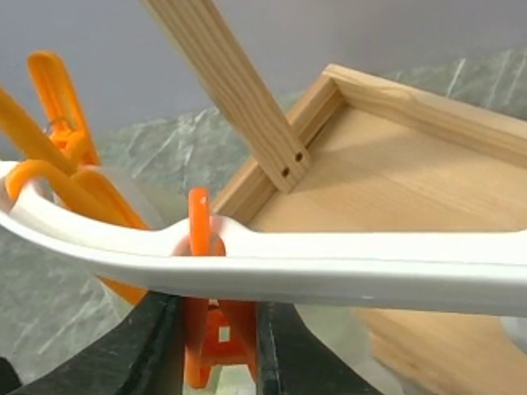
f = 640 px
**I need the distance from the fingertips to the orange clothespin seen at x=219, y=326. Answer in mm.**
13 mm

